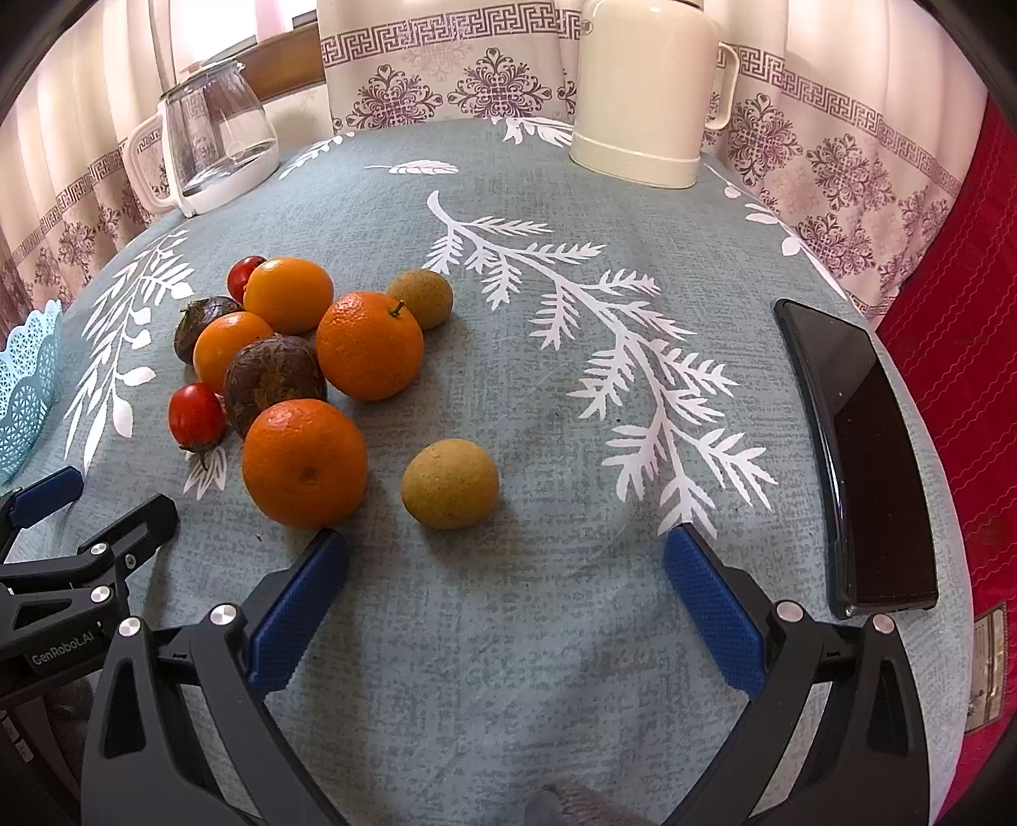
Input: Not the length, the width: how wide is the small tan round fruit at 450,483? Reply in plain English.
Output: Best guess: 27 millimeters.
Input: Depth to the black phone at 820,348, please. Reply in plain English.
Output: About 151 millimeters from the camera.
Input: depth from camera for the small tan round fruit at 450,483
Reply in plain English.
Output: It's roughly 102 millimeters from the lens.
